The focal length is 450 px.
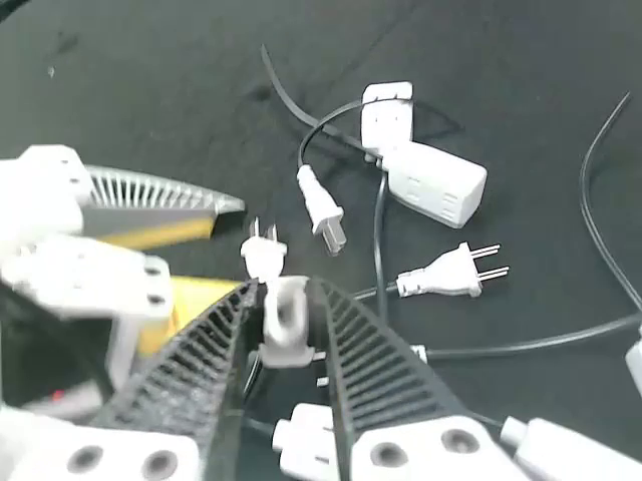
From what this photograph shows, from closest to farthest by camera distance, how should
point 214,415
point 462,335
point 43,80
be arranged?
1. point 214,415
2. point 462,335
3. point 43,80

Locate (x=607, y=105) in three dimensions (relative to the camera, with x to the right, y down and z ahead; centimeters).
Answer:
(17.1, -7.5, 26.8)

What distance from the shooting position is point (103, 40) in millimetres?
437

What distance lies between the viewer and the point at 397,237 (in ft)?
0.834

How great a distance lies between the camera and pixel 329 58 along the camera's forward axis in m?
0.348

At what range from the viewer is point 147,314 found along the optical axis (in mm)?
120

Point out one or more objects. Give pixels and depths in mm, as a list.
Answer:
- outlet blocks (436, 180): 237 mm
- white plug (283, 319): 121 mm

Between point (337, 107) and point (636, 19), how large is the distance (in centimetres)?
20.4

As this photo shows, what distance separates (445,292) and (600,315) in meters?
0.068

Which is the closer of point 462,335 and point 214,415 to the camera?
point 214,415

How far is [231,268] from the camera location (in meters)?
0.270

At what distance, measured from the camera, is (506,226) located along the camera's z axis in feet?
0.796

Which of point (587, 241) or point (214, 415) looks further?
point (587, 241)

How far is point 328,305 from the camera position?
116mm

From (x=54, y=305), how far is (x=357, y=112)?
24.0cm

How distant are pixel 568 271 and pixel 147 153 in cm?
28.5

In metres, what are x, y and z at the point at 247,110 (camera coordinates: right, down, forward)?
(-0.051, -0.091, 0.339)

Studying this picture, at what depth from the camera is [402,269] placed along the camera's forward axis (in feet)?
0.799
